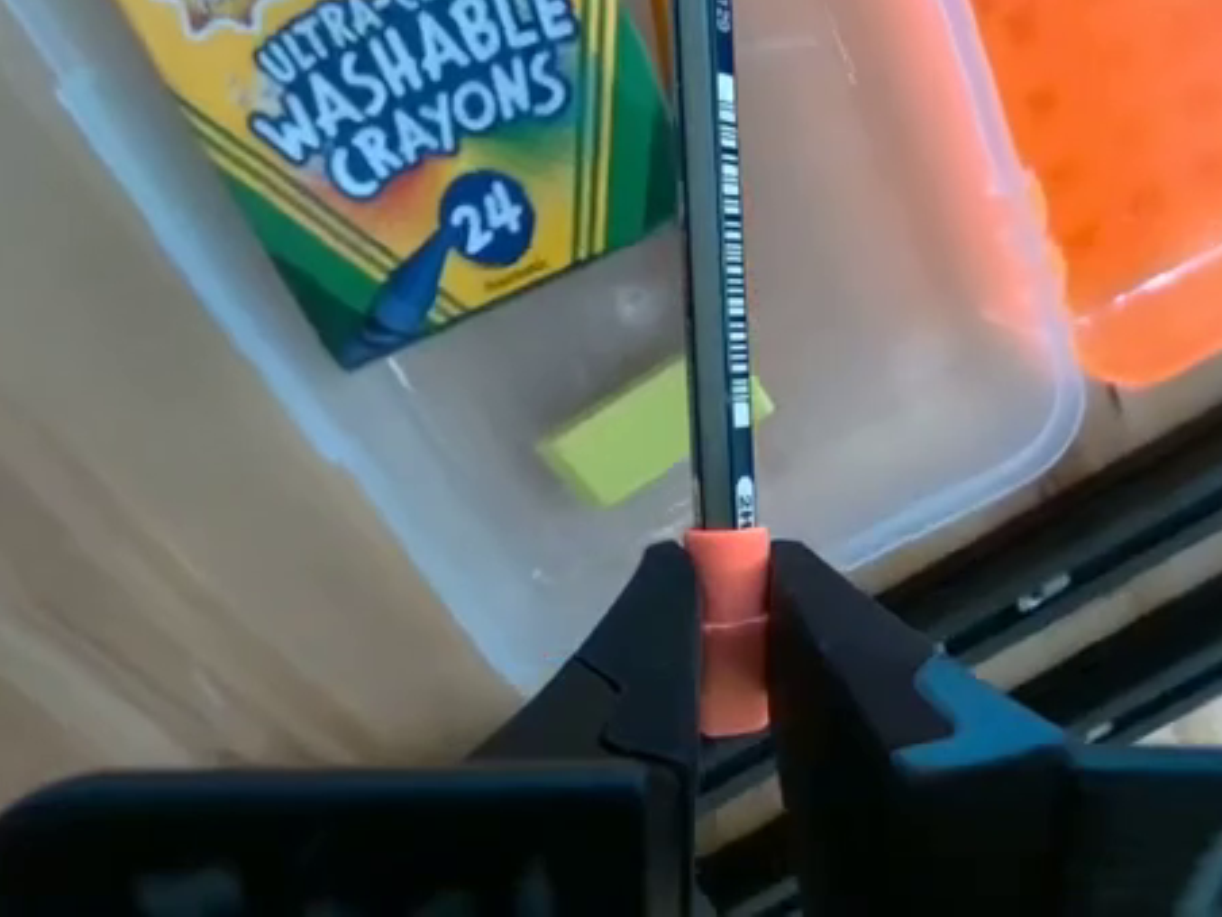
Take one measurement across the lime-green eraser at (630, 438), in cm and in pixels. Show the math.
True span ~ 2.1 cm
Endpoints: (607, 401), (655, 476)
Span in pixels = sqrt((655 - 607)**2 + (476 - 401)**2) = 89 px
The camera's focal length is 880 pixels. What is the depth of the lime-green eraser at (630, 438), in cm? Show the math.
Distance = focal length * true span / span in pixels = 880 * 2.1 / 89 = 20.8 cm
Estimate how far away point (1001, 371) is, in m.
0.22
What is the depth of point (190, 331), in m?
0.18
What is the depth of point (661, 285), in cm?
20.0
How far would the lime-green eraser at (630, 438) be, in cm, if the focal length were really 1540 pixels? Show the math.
Distance = focal length * true span / span in pixels = 1540 * 2.1 / 89 = 36.3 cm
